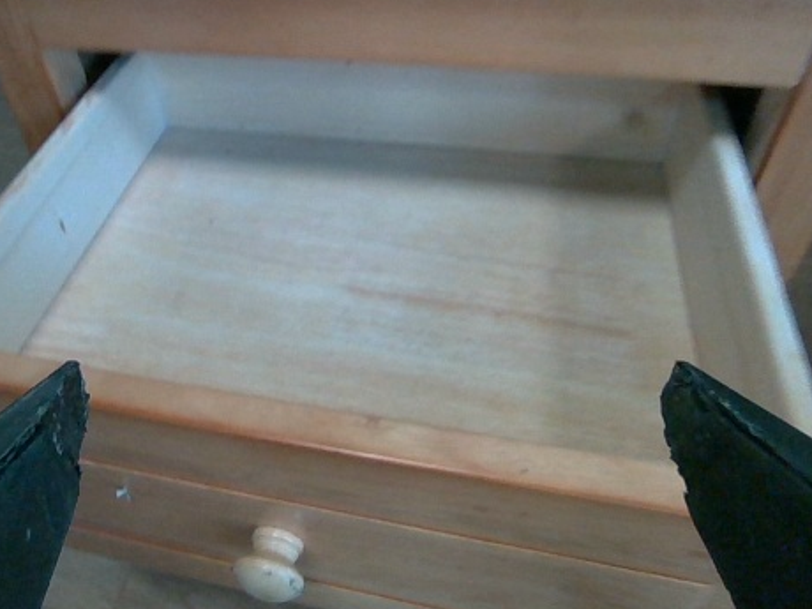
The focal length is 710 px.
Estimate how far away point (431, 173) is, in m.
0.445
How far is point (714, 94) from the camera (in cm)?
36.4
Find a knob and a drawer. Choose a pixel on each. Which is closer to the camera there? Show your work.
Knob: pixel (265, 574), depth ≈ 23.5 cm
Drawer: pixel (380, 309), depth ≈ 37.2 cm
Depths: 23.5 < 37.2
Closer to the camera: knob
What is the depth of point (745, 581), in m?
0.083
